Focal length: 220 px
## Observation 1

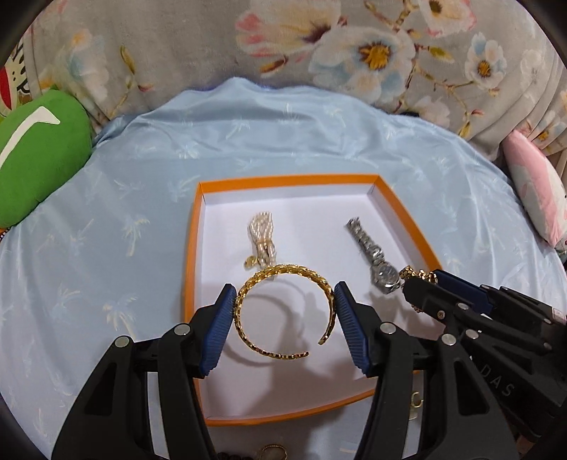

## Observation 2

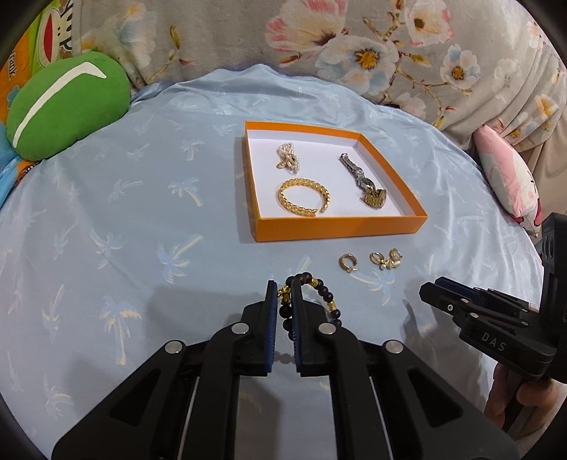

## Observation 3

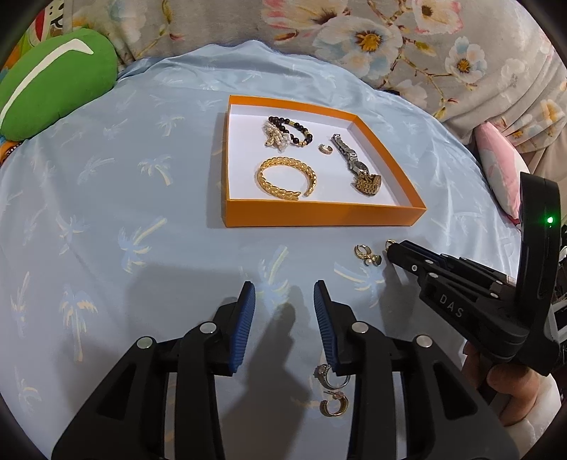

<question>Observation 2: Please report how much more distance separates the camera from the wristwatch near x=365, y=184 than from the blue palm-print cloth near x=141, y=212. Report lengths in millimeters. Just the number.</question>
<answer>84</answer>
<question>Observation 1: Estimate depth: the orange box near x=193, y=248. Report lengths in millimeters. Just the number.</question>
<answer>161</answer>
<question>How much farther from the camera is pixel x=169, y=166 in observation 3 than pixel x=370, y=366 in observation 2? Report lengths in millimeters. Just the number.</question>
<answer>136</answer>
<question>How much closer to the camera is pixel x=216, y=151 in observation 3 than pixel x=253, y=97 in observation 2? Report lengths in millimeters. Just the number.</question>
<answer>189</answer>
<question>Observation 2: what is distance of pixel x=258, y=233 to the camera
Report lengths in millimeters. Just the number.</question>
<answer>188</answer>
